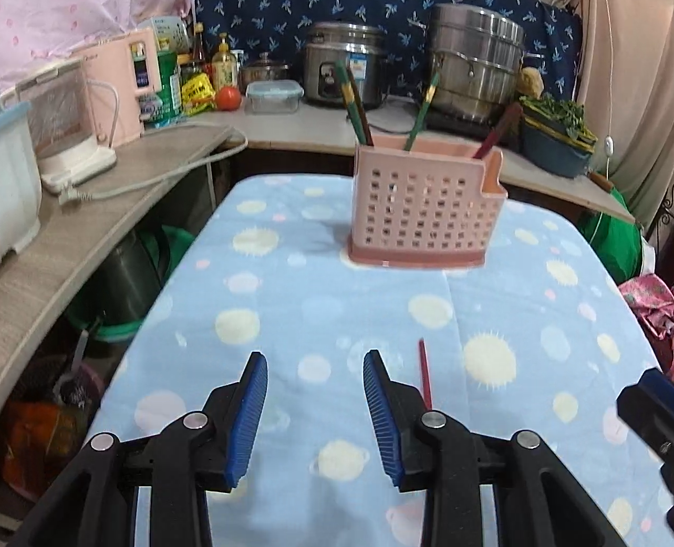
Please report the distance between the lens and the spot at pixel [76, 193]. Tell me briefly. 12.8 inches from the camera.
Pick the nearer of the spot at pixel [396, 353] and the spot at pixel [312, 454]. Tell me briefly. Going with the spot at pixel [312, 454].
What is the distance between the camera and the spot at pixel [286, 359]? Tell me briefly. The depth is 11.3 inches.
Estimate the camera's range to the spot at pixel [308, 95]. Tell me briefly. Approximately 32.9 inches.
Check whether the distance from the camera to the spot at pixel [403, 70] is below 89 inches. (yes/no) Yes
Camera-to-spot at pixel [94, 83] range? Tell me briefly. 15.2 inches or so.
